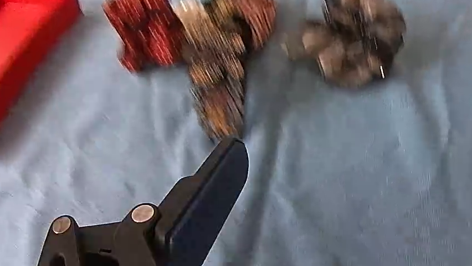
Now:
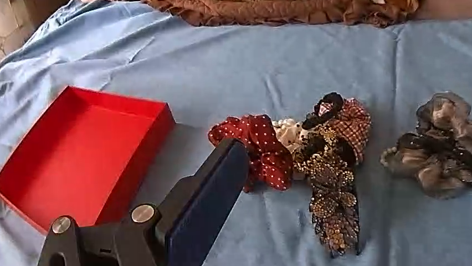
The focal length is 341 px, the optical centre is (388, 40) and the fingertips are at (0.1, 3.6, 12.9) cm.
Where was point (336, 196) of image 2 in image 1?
[221, 63]
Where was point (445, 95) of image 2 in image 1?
out of view
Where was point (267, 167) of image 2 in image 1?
[157, 41]
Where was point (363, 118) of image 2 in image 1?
[268, 4]
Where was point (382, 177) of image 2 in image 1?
[281, 64]
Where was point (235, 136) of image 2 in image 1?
[130, 7]
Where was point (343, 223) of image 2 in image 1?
[227, 100]
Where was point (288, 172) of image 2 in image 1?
[177, 45]
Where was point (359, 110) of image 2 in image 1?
out of view
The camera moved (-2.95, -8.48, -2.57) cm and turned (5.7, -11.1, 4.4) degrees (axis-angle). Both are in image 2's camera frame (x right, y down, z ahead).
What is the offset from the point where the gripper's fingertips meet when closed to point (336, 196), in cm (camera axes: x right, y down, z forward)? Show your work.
Same point in image 1: (221, 63)
Lens distortion: too large to triangulate
Depth ≈ 26.8 cm
Right of the camera ≈ -4.5 cm
Down from the camera ≈ 13.3 cm
From the fingertips = (right, down, depth) − fingertips = (-4.5, 13.3, 26.8) − (0.1, 3.6, 12.9) = (-4.6, 9.7, 13.9) cm
Between the fingers? no
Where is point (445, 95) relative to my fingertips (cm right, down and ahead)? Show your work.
Same point in image 1: out of view, so can't triangulate
Depth ≈ 33.6 cm
Right of the camera = (x − centre x) × depth ÷ focal length = (445 − 388) × 33.6 ÷ 341 = 5.6 cm
Down from the camera = (y − centre y) × depth ÷ focal length = (95 − 40) × 33.6 ÷ 341 = 5.4 cm
From the fingertips = (right, down, depth) − fingertips = (5.6, 5.4, 33.6) − (0.1, 3.6, 12.9) = (5.5, 1.8, 20.7) cm
Between the fingers? no
